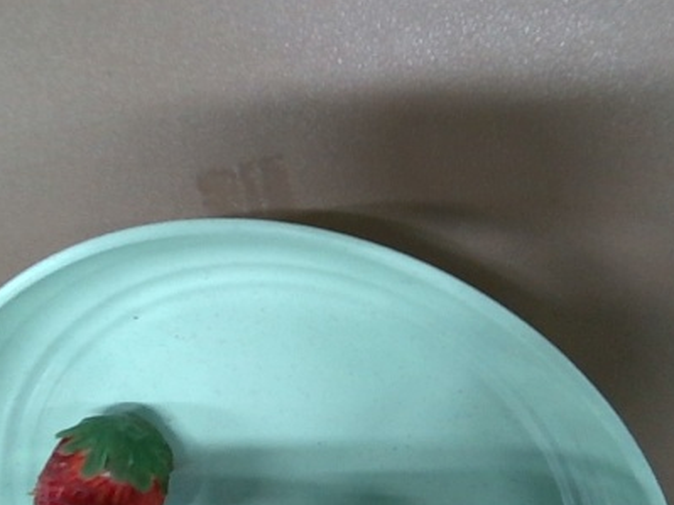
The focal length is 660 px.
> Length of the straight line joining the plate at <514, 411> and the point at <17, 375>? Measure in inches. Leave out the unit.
4.9
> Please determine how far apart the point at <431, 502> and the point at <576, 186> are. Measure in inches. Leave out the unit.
3.3
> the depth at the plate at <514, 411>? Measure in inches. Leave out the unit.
5.7
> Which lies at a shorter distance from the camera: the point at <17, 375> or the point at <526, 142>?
point at <526, 142>
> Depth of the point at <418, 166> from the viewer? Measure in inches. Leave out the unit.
5.8
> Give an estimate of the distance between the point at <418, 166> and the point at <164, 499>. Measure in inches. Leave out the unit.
4.1
